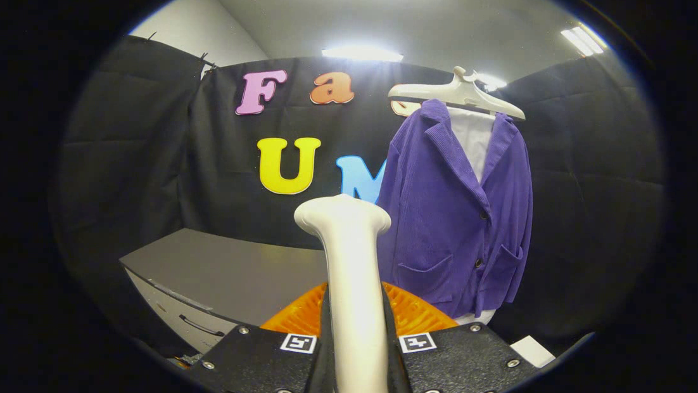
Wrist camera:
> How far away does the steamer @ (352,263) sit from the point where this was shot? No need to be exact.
0.13 metres
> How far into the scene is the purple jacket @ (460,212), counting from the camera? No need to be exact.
0.40 metres
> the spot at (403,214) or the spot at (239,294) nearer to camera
The spot at (239,294)
